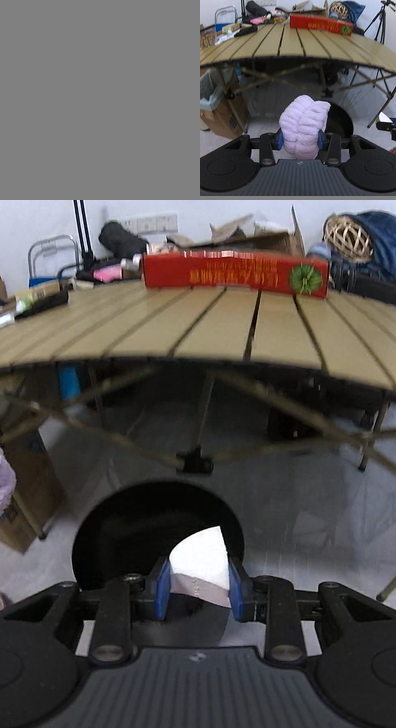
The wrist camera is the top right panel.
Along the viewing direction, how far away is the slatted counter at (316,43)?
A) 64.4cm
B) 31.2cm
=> B) 31.2cm
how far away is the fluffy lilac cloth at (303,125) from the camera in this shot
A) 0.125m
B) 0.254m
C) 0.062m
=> A) 0.125m
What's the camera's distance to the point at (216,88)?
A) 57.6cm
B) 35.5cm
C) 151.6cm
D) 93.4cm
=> B) 35.5cm
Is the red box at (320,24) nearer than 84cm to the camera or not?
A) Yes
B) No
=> A) Yes
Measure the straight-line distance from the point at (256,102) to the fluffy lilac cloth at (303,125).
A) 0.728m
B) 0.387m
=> A) 0.728m
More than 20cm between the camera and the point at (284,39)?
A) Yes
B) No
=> A) Yes
